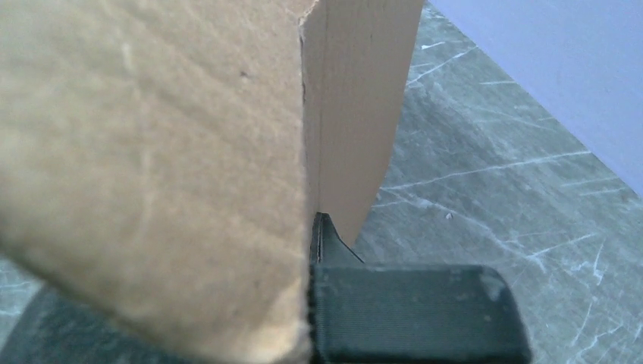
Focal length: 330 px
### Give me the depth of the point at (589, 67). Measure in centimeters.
It's about 43.2 centimetres away.

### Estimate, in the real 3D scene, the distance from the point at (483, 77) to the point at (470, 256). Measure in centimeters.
30.5 centimetres or so.

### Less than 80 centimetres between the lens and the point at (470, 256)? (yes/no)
Yes

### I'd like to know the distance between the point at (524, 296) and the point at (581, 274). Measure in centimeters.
approx 8.1 centimetres

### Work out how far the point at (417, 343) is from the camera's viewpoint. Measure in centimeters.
2.9 centimetres from the camera.

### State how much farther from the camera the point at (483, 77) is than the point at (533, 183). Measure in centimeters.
Approximately 9.6 centimetres.

